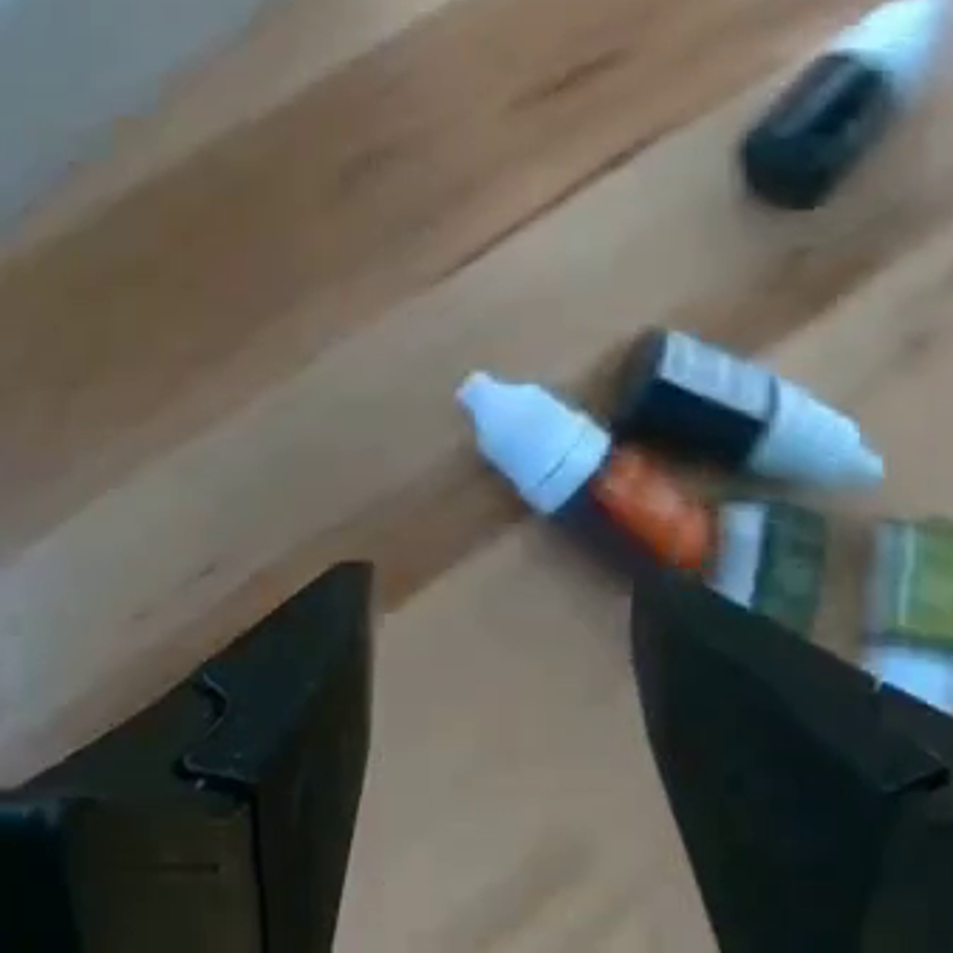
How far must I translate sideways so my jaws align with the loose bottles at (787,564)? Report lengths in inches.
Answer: right 2.0 inches
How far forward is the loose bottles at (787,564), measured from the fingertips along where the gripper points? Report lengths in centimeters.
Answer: approx. 4.5 centimeters
